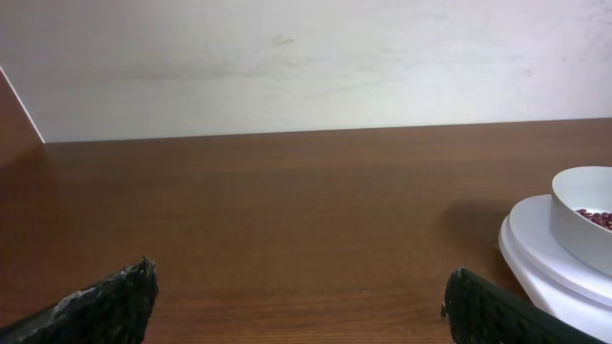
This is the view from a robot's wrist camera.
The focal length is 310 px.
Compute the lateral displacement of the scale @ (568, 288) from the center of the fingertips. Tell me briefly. Roughly 212 mm right for the scale.
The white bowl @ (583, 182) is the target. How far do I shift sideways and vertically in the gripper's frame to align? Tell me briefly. Move 268 mm right and 68 mm down.
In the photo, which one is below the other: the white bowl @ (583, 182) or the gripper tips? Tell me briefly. The gripper tips appear below the white bowl @ (583, 182) in the photo.
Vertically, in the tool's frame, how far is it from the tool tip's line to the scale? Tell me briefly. 121 mm down in the wrist view.
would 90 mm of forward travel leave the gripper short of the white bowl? Yep.
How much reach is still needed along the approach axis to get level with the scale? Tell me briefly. Still 112 mm.
